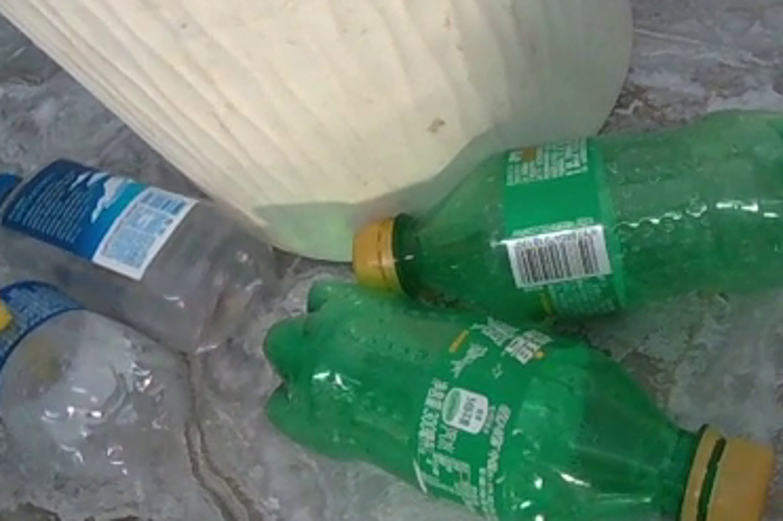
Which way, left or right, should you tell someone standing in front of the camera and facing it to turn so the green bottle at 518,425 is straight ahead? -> left
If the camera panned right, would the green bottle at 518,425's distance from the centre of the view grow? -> no
